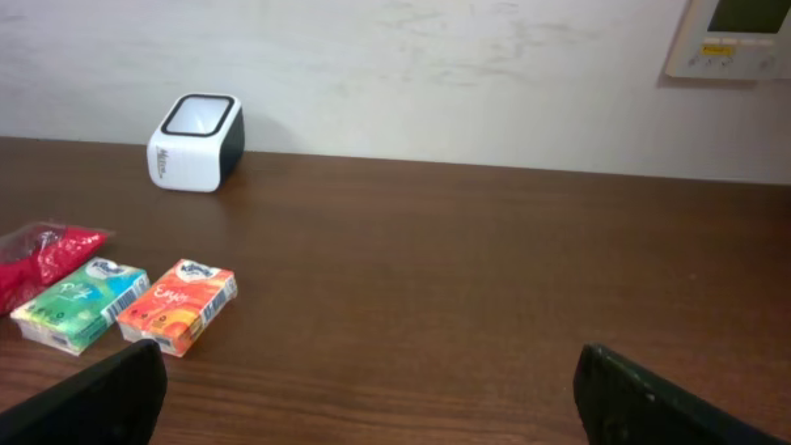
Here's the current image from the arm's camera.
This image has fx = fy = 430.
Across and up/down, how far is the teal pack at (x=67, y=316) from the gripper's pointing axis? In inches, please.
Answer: 8.5 inches to the left, 4.9 inches down.
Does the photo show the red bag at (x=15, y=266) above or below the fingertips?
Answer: Above.
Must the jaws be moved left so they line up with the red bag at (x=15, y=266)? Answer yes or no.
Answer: Yes.
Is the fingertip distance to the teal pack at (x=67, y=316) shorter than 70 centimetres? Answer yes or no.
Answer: Yes.
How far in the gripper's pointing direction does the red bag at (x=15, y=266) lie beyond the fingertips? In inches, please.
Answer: 8.6 inches.
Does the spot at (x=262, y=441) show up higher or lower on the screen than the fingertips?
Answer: Lower.
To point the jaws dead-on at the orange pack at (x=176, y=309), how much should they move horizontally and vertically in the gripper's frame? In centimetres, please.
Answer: 13.8 centimetres to the left, 12.1 centimetres down.
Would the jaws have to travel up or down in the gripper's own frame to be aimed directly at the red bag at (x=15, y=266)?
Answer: Down.
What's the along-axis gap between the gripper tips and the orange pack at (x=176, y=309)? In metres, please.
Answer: 0.172 metres.
